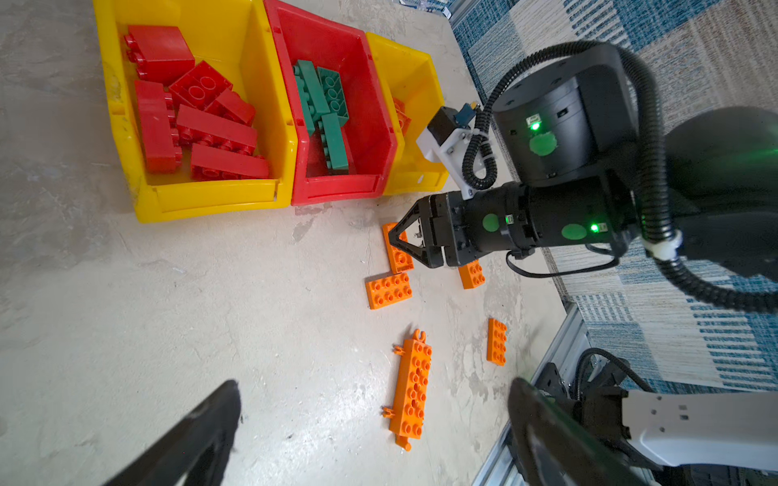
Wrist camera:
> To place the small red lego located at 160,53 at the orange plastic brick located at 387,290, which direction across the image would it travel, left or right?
right
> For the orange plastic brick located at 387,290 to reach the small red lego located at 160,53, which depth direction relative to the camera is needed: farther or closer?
closer
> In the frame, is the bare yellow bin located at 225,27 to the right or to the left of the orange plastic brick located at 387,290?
left
